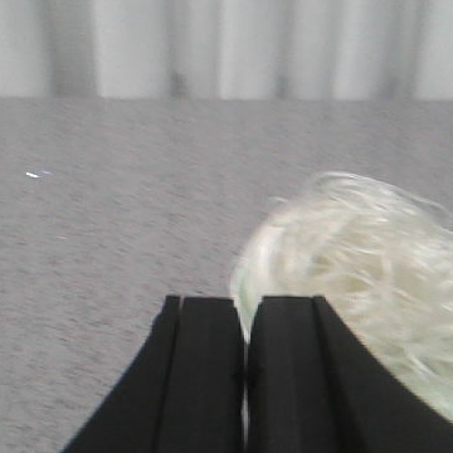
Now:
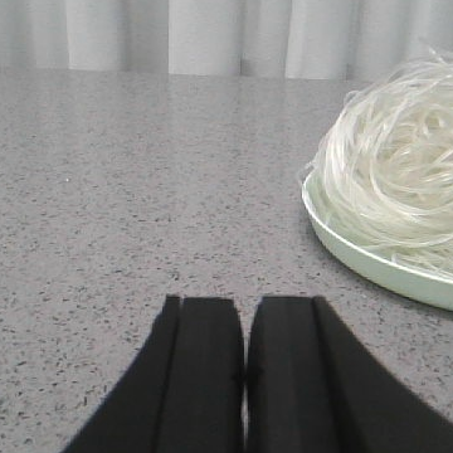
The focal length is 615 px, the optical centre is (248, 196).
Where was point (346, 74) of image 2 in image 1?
[279, 89]
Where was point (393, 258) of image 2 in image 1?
hidden
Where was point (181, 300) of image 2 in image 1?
on the gripper
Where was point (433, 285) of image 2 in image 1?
hidden
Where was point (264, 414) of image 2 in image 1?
on the gripper
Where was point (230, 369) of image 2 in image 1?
on the gripper
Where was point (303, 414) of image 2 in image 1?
on the gripper
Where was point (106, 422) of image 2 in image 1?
on the gripper
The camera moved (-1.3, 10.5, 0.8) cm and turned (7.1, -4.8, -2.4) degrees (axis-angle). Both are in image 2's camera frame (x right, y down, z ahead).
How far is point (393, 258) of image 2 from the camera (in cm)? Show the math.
Same point in image 1: hidden, so can't triangulate
Depth ~ 29.4 cm
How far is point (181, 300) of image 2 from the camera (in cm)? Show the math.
Same point in image 1: it moves with the camera, so can't triangulate
Depth ~ 11.4 cm
